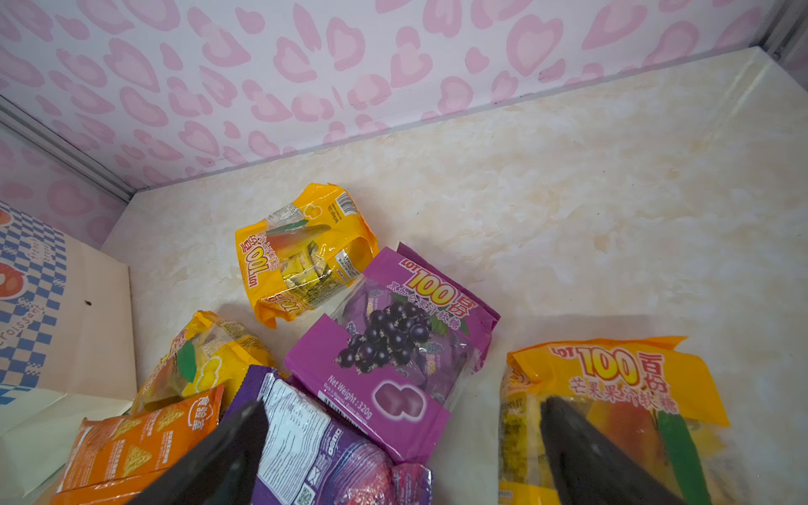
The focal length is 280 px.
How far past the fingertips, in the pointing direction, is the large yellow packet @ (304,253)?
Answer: approx. 9.0 inches
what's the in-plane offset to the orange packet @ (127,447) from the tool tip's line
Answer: left 8.8 inches, then down 5.9 inches
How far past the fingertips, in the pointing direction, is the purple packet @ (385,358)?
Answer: approx. 4.1 inches
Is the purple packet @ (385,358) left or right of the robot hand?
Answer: left
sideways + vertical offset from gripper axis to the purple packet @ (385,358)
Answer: left 0.4 inches, then down 3.3 inches
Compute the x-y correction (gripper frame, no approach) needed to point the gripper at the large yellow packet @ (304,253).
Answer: left 4.2 inches, then down 2.3 inches
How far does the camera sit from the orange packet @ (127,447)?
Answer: approx. 9.1 inches
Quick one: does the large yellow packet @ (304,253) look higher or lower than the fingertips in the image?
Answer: higher
